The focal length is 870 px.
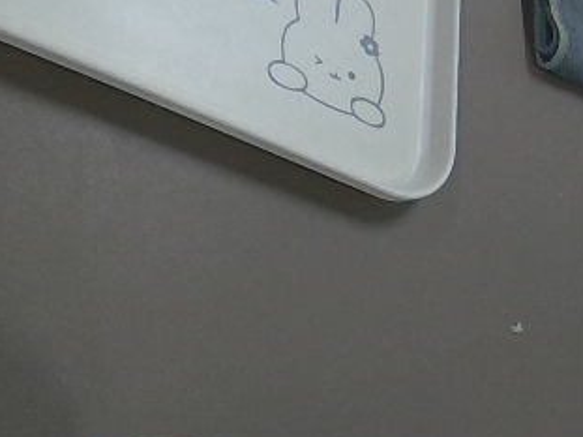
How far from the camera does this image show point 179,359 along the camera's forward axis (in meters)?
0.293

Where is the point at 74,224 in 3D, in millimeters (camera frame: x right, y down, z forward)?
(-72, 2, 285)

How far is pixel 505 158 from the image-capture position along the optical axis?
16.69 inches

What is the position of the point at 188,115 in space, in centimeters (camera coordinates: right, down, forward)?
(-3.8, -3.8, 31.8)

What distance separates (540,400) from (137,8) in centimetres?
23.4

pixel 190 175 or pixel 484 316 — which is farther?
pixel 484 316

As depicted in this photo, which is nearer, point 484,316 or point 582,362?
point 484,316

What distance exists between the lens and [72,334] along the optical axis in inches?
10.76

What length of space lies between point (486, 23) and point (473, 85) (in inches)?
1.60

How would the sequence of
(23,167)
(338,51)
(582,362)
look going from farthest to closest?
(582,362), (338,51), (23,167)

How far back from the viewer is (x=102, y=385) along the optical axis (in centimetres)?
27.4

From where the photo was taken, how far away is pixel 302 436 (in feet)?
1.026

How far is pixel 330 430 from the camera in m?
0.321

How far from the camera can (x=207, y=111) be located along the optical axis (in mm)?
317

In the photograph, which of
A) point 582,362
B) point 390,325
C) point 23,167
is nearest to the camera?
point 23,167

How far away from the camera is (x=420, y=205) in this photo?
0.382 metres

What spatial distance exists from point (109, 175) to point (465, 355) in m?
0.167

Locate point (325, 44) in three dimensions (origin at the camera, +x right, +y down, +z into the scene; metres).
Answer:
(0.014, -0.074, 0.377)

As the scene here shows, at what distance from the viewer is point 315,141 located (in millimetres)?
357

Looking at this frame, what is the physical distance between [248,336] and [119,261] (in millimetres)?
55

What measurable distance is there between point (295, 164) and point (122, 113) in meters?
0.075

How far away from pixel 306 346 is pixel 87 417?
0.091m

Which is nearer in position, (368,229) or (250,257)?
(250,257)
